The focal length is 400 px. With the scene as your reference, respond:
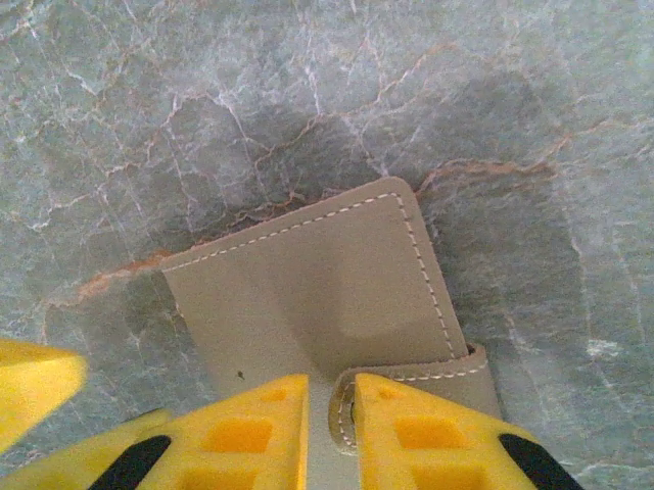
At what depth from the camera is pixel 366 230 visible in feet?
0.30

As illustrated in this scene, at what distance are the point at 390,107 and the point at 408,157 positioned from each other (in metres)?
0.01

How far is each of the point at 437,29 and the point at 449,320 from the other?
64 mm

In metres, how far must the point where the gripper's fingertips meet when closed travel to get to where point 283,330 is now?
0.02

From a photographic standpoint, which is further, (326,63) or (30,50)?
(30,50)

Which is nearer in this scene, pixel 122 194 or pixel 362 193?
pixel 362 193

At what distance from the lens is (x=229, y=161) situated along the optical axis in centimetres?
11.4

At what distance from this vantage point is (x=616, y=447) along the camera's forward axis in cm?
9.8

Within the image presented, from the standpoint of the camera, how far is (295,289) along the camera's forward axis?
3.94 inches

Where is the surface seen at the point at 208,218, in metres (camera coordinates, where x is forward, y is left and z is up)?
(0.122, 0.037, 0.007)

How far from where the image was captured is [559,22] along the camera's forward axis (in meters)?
0.08

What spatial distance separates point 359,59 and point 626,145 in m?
0.06

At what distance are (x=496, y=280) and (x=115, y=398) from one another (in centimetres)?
15.3

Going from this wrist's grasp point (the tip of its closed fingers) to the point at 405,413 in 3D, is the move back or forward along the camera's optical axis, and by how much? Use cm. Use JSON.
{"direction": "back", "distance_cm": 2.2}

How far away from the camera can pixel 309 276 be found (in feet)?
0.32

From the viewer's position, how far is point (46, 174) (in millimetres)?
141

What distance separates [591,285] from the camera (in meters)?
0.09

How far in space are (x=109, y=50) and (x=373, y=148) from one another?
0.09m

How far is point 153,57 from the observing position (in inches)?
4.47

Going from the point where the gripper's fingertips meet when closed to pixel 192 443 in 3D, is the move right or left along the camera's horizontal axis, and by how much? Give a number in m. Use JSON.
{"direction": "left", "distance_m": 0.022}

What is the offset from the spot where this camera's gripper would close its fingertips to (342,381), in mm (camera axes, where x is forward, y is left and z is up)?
(3, -2, 2)

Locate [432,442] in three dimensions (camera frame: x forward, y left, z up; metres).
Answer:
(0.072, -0.019, -0.037)

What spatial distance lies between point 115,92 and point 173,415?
4.62 inches

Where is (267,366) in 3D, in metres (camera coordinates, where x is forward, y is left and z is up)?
(0.109, 0.017, -0.034)

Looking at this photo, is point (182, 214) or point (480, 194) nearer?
point (480, 194)
